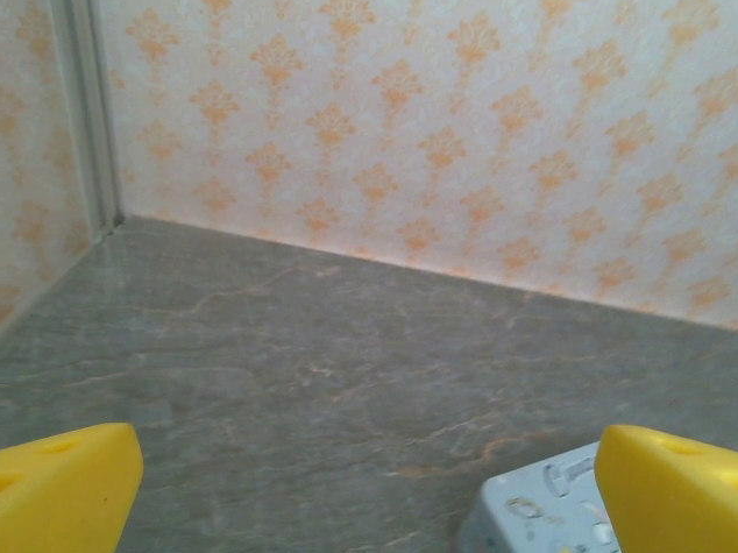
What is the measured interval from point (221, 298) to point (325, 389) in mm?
167

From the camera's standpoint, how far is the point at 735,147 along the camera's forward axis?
21.70 inches

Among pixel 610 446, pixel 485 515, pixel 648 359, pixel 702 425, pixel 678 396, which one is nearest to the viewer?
pixel 610 446

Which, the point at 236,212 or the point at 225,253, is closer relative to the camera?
the point at 225,253

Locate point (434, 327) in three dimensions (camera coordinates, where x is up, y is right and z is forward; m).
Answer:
(-0.060, 0.077, 0.537)

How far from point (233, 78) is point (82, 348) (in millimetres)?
342

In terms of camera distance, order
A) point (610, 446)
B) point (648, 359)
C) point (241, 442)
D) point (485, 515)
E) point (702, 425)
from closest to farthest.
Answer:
1. point (610, 446)
2. point (485, 515)
3. point (241, 442)
4. point (702, 425)
5. point (648, 359)

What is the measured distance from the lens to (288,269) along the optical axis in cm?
57.8

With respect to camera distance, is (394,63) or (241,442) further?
(394,63)

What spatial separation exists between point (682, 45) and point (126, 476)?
2.068ft

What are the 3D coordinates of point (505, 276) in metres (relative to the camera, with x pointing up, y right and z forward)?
(0.000, 0.196, 0.660)

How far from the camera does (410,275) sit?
0.620 m

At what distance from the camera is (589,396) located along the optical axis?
491 mm

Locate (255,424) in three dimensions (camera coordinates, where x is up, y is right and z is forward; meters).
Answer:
(-0.126, -0.097, 0.387)

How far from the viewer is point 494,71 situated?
519 mm

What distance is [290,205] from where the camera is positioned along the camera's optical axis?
2.047 ft

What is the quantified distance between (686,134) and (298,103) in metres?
0.465

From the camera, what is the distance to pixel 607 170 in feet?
1.886

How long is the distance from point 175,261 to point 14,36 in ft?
0.871

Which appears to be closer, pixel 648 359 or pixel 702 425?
pixel 702 425

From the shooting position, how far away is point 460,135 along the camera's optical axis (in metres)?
0.561

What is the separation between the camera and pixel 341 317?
0.522 metres

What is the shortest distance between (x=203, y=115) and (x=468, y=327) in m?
0.418
